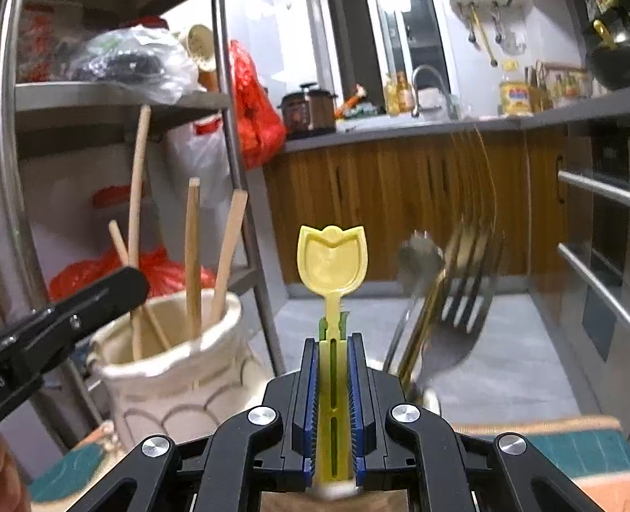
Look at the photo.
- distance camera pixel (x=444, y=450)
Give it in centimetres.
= 6.3
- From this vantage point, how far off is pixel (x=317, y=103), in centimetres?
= 157.5
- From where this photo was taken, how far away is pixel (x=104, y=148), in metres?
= 0.788
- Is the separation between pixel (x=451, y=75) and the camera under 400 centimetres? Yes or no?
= Yes.
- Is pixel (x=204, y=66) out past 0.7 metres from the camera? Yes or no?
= Yes.
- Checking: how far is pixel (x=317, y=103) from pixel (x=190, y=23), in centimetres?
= 73.6
